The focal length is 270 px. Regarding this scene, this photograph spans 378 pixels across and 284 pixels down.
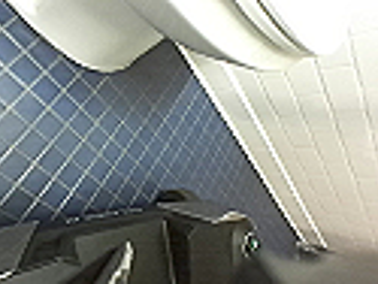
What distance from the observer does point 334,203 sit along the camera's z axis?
1.144 meters

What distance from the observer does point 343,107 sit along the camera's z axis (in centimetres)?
77.6

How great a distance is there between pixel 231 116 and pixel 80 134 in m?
0.579

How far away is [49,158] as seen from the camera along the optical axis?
542mm

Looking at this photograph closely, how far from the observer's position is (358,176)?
95.8 centimetres

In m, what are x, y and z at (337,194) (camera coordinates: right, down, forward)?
(0.571, 0.206, 1.090)

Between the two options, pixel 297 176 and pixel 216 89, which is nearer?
pixel 216 89

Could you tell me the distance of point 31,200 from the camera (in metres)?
0.511

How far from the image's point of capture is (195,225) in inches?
19.01

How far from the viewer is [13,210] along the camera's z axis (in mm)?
486

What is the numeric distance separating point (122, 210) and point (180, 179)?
22.0 cm

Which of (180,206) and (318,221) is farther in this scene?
(318,221)

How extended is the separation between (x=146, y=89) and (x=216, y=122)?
328mm

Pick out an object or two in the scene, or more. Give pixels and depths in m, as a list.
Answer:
- bowl (104, 37): 0.508 m

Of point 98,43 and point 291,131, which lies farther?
point 291,131

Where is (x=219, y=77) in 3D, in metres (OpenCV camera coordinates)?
(0.095, -0.208, 0.886)

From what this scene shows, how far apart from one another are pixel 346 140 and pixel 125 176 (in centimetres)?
66.9

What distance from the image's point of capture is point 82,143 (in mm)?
598
